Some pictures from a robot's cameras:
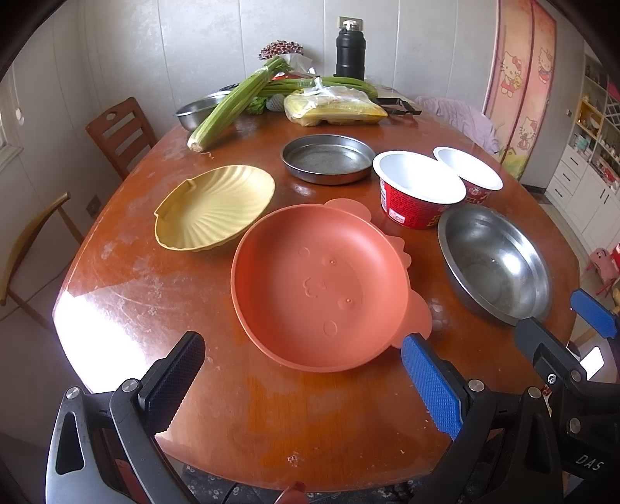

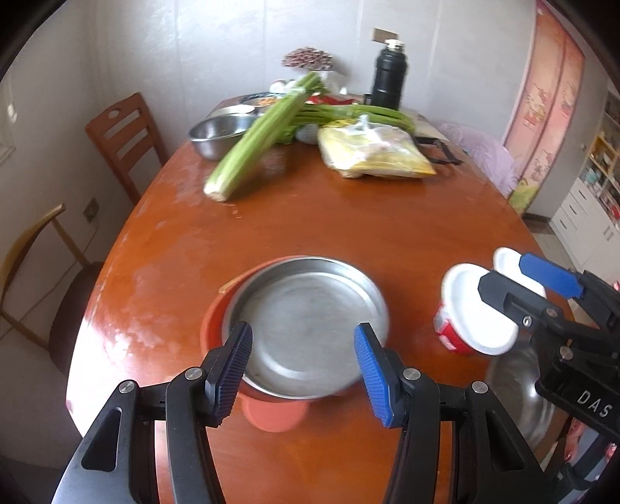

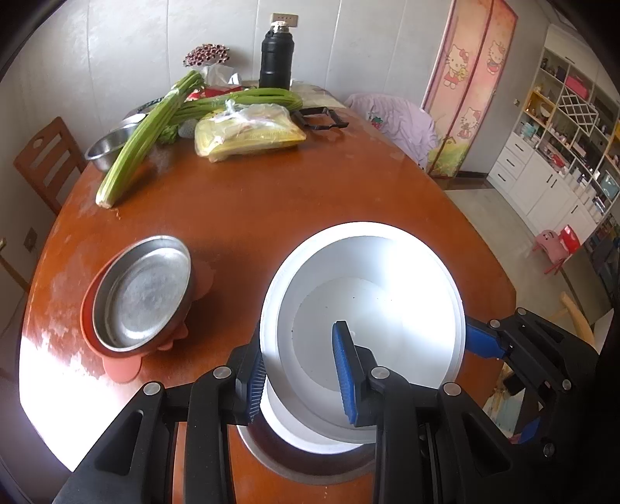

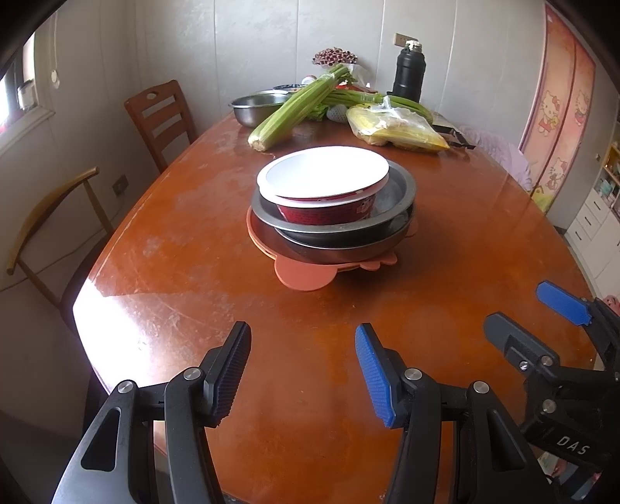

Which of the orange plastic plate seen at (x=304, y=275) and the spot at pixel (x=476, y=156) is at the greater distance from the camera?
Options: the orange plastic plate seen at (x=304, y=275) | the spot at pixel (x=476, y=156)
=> the spot at pixel (x=476, y=156)
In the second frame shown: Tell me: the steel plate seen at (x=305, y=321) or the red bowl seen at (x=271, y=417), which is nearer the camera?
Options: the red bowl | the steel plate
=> the red bowl
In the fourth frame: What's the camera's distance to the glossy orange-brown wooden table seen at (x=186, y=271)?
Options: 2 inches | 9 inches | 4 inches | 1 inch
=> 9 inches
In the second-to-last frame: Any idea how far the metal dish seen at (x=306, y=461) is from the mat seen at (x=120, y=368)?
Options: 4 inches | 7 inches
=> 7 inches
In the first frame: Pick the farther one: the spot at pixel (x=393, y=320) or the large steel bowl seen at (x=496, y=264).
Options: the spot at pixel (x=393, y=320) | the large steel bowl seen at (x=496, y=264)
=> the large steel bowl seen at (x=496, y=264)
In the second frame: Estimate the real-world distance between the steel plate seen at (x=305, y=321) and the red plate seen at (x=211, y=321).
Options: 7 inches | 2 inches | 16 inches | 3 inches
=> 3 inches
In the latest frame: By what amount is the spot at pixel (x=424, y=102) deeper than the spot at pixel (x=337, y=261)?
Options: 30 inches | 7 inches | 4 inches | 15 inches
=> 30 inches
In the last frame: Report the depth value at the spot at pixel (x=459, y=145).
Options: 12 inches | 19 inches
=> 19 inches
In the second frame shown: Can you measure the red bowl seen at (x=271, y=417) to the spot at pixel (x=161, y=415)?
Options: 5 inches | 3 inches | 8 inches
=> 5 inches
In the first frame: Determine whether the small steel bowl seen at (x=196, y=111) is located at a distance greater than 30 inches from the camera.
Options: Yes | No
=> No
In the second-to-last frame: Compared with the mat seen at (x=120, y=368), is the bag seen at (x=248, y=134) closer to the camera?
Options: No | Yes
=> No
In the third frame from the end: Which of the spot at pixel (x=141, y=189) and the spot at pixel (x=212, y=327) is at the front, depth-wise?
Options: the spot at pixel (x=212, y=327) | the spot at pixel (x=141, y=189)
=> the spot at pixel (x=212, y=327)
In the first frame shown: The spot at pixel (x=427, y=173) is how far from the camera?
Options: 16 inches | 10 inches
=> 10 inches
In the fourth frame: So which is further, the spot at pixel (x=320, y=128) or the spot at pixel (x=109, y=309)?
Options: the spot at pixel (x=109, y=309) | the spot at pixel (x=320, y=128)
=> the spot at pixel (x=320, y=128)
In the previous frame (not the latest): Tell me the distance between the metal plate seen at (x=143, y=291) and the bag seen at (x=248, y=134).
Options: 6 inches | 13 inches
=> 13 inches
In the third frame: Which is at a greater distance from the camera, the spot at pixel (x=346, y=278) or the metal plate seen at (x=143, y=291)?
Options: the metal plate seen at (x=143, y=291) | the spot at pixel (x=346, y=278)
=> the metal plate seen at (x=143, y=291)
